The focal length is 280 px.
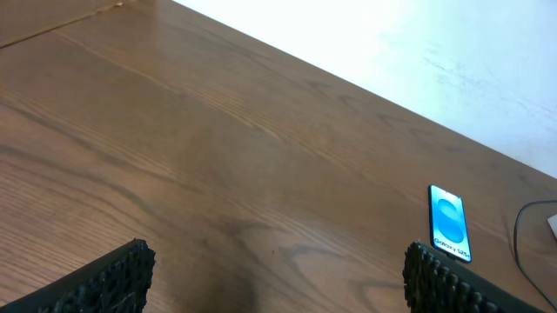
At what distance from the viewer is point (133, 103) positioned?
495 mm

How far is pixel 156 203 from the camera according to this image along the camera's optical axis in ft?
1.288

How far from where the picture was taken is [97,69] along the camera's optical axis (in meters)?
0.522

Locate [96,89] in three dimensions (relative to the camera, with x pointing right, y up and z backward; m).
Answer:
(-0.324, 0.116, -0.489)

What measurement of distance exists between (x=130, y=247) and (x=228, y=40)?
73.3 centimetres

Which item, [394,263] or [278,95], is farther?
[278,95]

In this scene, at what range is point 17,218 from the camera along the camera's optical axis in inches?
12.89

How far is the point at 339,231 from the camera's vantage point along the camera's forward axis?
1.502 ft

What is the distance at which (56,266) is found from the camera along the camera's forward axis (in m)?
0.310

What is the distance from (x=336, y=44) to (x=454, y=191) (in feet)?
1.477

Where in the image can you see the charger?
[553,225]

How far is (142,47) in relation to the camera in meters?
0.606

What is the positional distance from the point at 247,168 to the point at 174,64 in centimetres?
30.0

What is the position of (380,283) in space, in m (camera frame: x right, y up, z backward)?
(0.148, -0.190, -0.420)

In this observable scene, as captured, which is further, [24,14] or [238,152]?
[24,14]

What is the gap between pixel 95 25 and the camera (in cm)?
60.4

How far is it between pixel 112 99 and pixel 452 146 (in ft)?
2.588

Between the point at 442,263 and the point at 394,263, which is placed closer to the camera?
the point at 442,263
